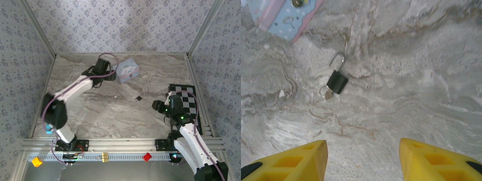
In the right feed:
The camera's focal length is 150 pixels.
Is the key at [327, 93] still farther away than 400 mm along the line the tool tip is pointing? (Y/N)
Answer:
N.
Estimate how much forward motion is left before the fingertips come level with the tiny black padlock at [337, 82]. Give it in millimetres.
Answer:
144
How far should you strafe to line up with the tiny black padlock at [337, 82] (millimetres)?
Answer:
left 39
Estimate how far the key at [327, 93] sits to the left or right of the gripper tips. Give it in millimetres.
Answer:
left 60
